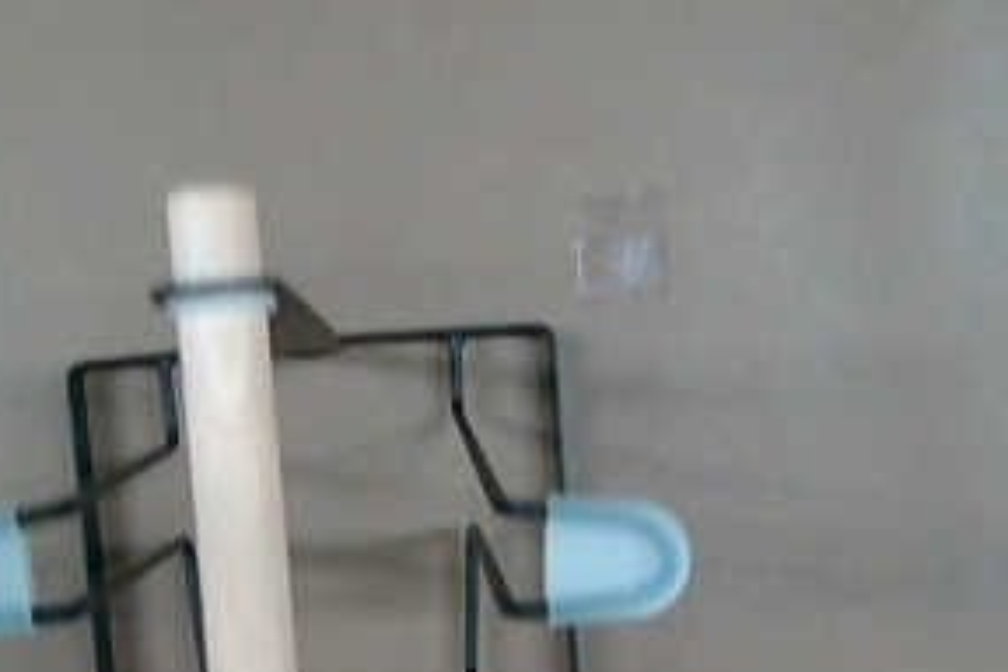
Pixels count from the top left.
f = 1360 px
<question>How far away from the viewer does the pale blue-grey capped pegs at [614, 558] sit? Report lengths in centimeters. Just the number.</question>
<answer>22.8</answer>
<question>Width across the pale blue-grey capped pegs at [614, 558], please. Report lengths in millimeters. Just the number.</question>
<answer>25</answer>
